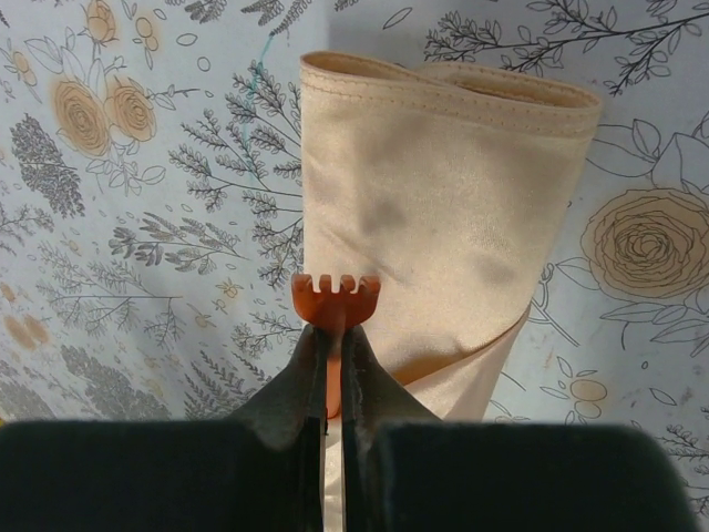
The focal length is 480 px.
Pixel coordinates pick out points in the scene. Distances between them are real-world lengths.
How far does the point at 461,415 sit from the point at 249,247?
0.406 feet

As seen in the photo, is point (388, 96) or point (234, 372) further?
point (234, 372)

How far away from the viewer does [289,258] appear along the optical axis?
22.5 cm

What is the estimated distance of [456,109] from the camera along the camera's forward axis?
134mm

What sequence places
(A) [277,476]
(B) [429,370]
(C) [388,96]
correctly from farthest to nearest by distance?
(B) [429,370] → (C) [388,96] → (A) [277,476]

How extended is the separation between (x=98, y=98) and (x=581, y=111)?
0.214 metres

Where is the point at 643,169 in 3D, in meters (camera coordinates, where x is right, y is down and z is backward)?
(0.084, -0.028, -0.142)

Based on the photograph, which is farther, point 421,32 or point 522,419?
point 522,419

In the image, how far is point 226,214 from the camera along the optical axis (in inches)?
9.02

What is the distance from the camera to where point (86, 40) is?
0.701 ft

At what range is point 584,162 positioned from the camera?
145 millimetres

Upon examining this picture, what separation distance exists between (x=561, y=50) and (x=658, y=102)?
3.0 cm

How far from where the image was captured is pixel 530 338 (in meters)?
0.188

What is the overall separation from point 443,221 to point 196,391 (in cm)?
24.5

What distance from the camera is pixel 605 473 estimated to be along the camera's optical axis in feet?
0.103

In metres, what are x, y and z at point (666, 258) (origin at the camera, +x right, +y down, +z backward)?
(0.097, -0.002, -0.152)

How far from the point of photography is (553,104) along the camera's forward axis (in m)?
0.142
